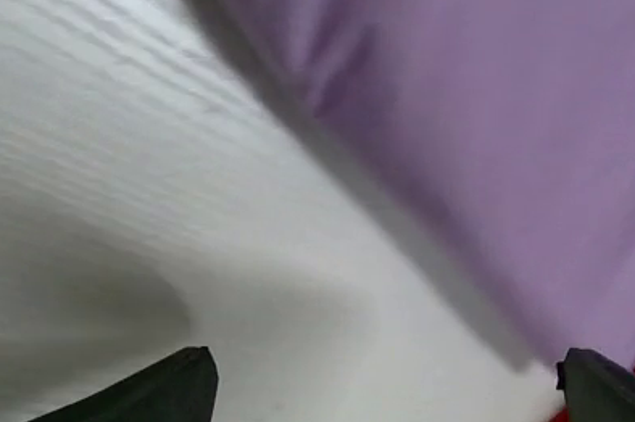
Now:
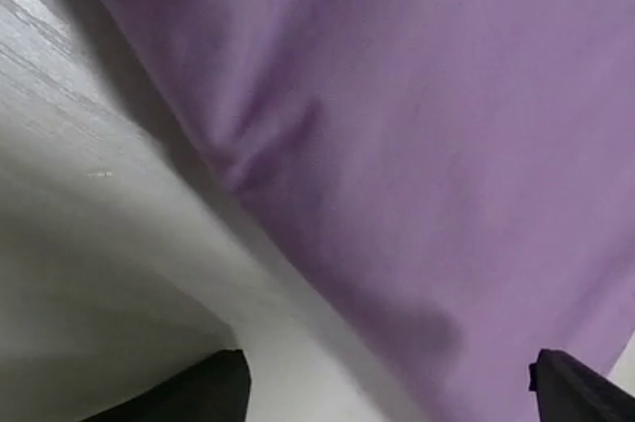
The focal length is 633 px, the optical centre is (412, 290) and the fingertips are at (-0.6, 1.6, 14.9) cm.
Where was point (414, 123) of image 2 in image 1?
[459, 40]
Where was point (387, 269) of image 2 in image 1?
[449, 174]
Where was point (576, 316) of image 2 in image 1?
out of view
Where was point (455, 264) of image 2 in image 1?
[511, 169]
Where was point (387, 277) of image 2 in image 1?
[450, 181]
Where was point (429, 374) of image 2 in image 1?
[502, 275]
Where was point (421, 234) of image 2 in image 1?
[476, 141]
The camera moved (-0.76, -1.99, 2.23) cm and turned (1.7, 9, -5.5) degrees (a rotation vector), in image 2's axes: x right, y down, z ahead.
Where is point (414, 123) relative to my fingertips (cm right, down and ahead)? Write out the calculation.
In image 1: (459, 40)
Lens distortion: small
Corrected for the turn = (459, 40) rotated by (-1.7, -9, 5.5) degrees = (382, 63)
Disparity in y = 63 - 123 = -60 px
Pixels from centre = 63 - 290 = -227 px
Depth = (focal length * move down - pixels from centre * move ahead) / disparity = (633 * (-1.99) - (-227) * 2.23) / (-60) = (-1259.67 - (-506.21)) / (-60) = -753.46 / (-60) = 12.6 cm
Right of the camera = (x - centre x) * depth / focal length = (414 - 412) * 12.6 / 633 = 0.0 cm
Down from the camera = (y - centre y) * depth / focal length = (123 - 290) * 12.6 / 633 = -3.3 cm
Offset = (right, down, depth) - fingertips = (0.0, -3.3, 12.6) - (-0.6, 1.6, 14.9) = (0.6, -4.9, -2.3) cm
Would the fingertips close on that exact spot? no
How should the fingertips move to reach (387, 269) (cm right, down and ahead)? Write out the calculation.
In image 1: (449, 174)
Lens distortion: small
Corrected for the turn = (449, 174) rotated by (-1.7, -9, 5.5) degrees = (360, 192)
Disparity in y = 192 - 269 = -77 px
Pixels from centre = 192 - 290 = -98 px
Depth = (focal length * move down - pixels from centre * move ahead) / disparity = (633 * (-1.99) - (-98) * 2.23) / (-77) = (-1259.67 - (-218.54)) / (-77) = -1041.13 / (-77) = 13.5 cm
Right of the camera = (x - centre x) * depth / focal length = (387 - 412) * 13.5 / 633 = -0.5 cm
Down from the camera = (y - centre y) * depth / focal length = (269 - 290) * 13.5 / 633 = -0.4 cm
Offset = (right, down, depth) - fingertips = (-0.5, -0.4, 13.5) - (-0.6, 1.6, 14.9) = (0.1, -2.0, -1.4) cm
Would the fingertips close on that exact spot? no
